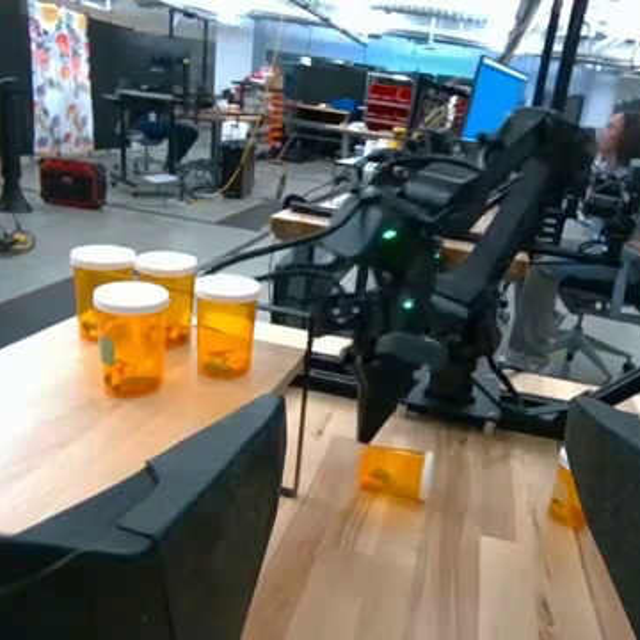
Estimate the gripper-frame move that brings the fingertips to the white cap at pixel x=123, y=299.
Move the gripper 17.5 cm left, 5.2 cm down and 24.6 cm forward.

